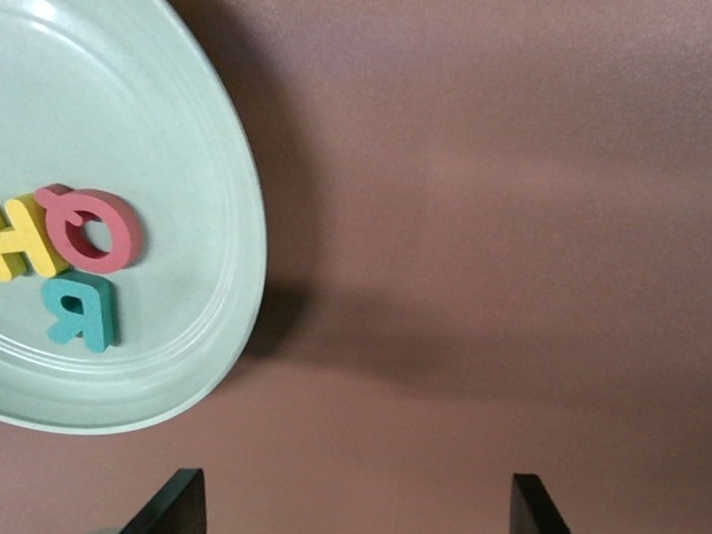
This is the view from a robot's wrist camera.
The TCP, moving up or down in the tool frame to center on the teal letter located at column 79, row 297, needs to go sixty millimetres up.
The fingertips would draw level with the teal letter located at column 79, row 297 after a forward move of forty-eight millimetres.
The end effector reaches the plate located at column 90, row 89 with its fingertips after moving ninety-three millimetres to the left, one hundred thirty-four millimetres up and twenty-four millimetres forward.
